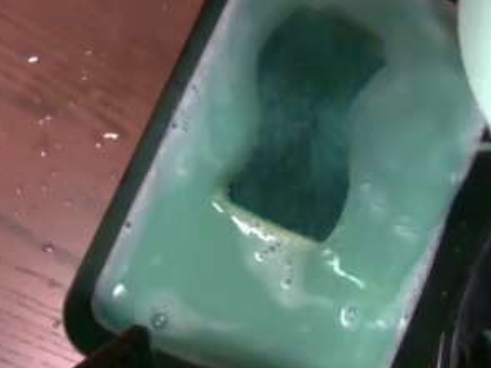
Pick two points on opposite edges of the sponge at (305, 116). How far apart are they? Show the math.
Real size ≈ 13.0 cm
Edges: (275, 224), (335, 10)
Apparent size = √((335 − 275)² + (224 − 10)²) = 222 px
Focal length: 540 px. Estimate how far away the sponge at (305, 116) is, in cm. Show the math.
Distance = focal length × real size / apparent size = 540 × 13.0 / 222 = 31.6 cm
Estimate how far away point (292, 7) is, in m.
0.315
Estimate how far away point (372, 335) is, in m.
0.317
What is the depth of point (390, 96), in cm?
32.4
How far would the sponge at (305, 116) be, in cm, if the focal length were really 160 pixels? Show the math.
Distance = focal length × real size / apparent size = 160 × 13.0 / 222 = 9.4 cm
